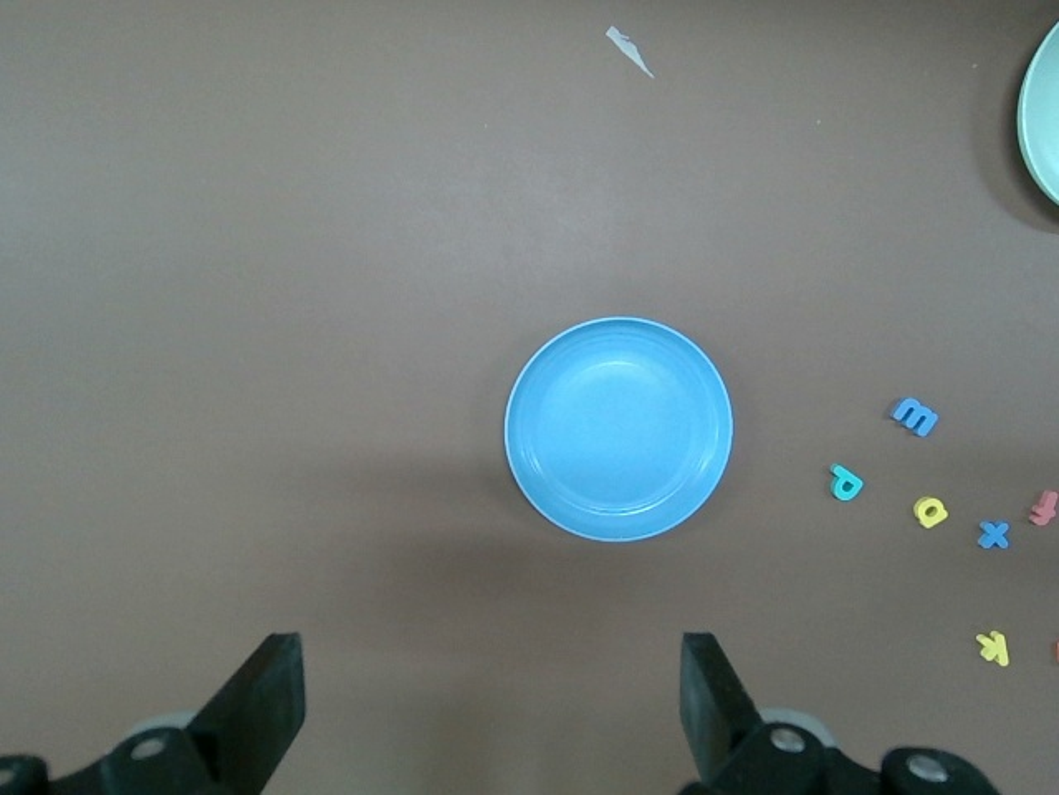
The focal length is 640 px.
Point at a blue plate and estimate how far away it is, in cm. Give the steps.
Pixel: (619, 409)
Opposite edges: (505, 429), (732, 429)
Size in the image = 732 - 505 = 227 px
Real size ≈ 19.6 cm
Distance from the camera = focal length · real size / size in the image = 640 · 19.6 / 227 = 55.3 cm
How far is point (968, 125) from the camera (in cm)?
55.3
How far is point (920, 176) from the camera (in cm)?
55.8
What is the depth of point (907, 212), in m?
0.56
